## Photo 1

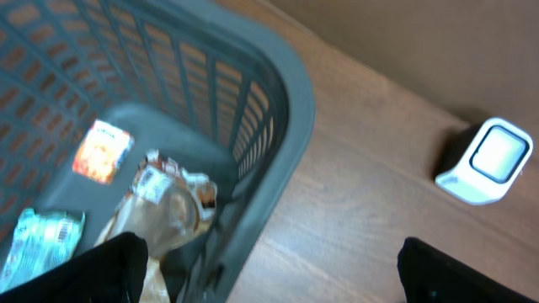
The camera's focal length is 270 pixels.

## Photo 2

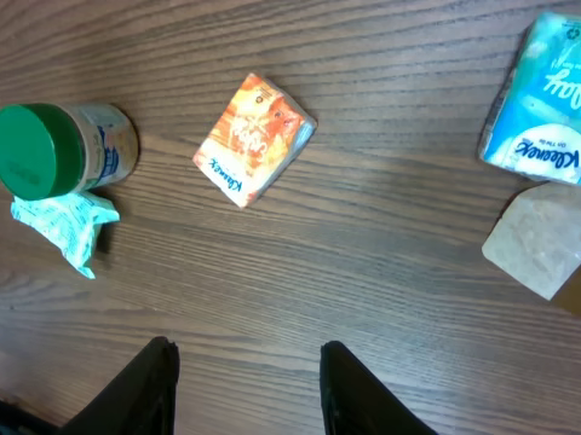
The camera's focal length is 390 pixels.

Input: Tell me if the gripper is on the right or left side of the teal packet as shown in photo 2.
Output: Left
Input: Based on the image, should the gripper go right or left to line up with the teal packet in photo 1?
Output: Left
